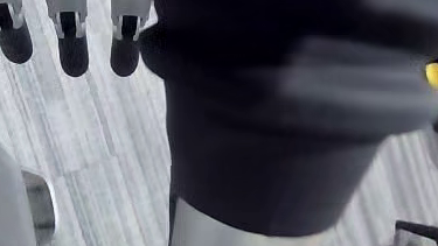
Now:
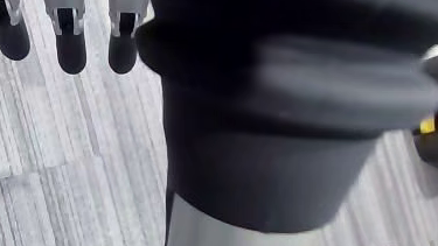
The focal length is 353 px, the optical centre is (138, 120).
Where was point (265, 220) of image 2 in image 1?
on the gripper
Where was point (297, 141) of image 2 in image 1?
on the gripper
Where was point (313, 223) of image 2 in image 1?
on the gripper
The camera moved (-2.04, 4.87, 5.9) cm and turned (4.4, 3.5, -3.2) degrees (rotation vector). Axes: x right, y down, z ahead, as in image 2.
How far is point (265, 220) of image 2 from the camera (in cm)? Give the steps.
Same point in image 1: it moves with the camera, so can't triangulate
Depth: about 7.0 cm
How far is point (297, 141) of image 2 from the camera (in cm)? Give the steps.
Same point in image 1: it moves with the camera, so can't triangulate
Depth: about 6.1 cm
